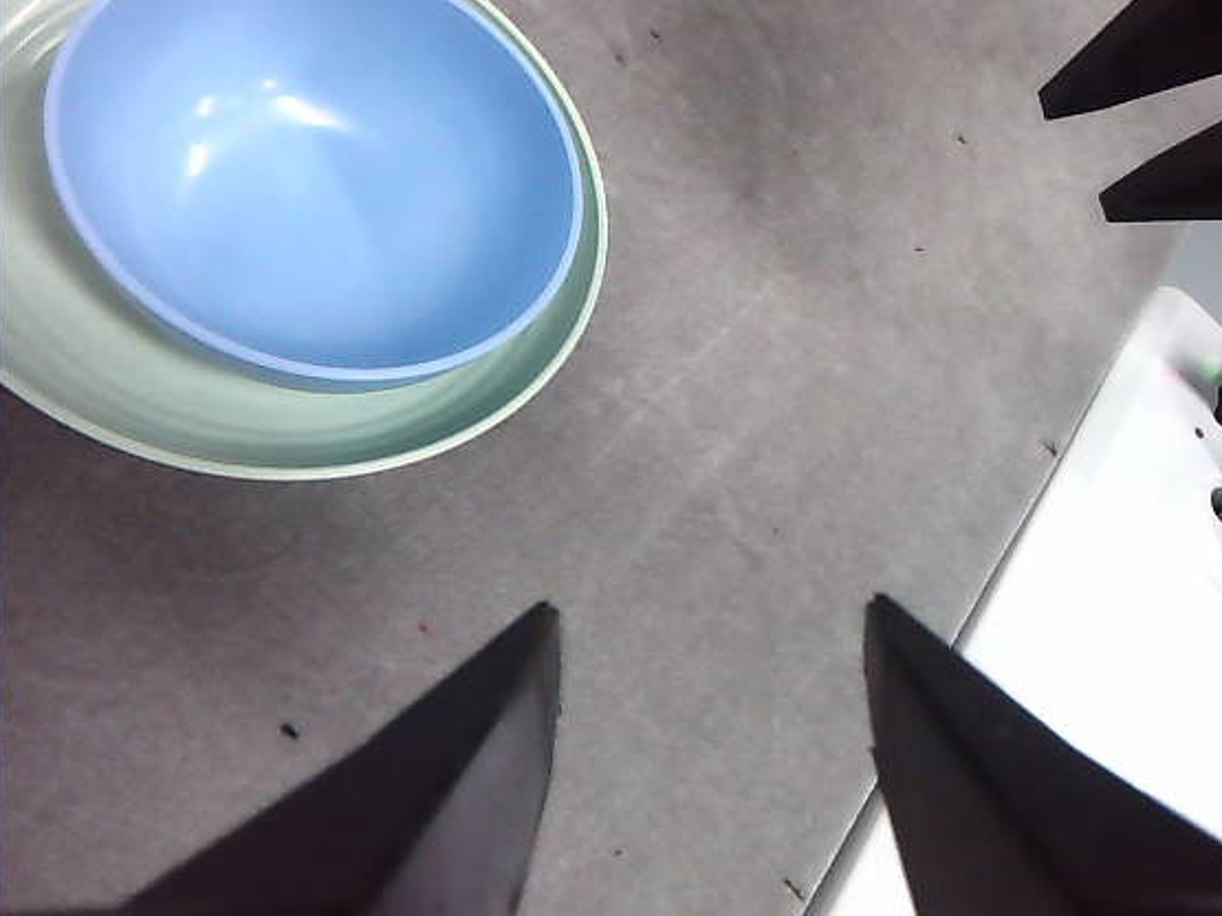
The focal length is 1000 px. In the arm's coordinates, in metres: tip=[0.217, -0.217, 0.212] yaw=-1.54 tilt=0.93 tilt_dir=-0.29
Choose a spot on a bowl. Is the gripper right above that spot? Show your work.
Bowl: pixel (318, 157)
Spot straight below the gripper: (447, 807)
Gap right in the picture ≈ -0.068 m
Gap up in the picture ≈ 0.171 m
Picture right, in the arm's axes = (cos(yaw), sin(yaw)) = (cos(-1.54), sin(-1.54)) = (0.031, -1.000)
Picture up, in the arm's axes = (-sin(yaw), cos(yaw)) = (1.000, 0.031)
Move = gap right * picture right + gap up * picture up = -0.068 * (0.031, -1.000) + 0.171 * (1.000, 0.031) = (0.169, 0.073) m
Goal = tip + move = (0.217, -0.217) + (0.169, 0.073) = (0.386, -0.144) m
Distance to move = sqrt(0.169^2 + 0.073^2) = 0.184 m
Lined up (within 0.02 m)? 0.184 >= 0.02, so no
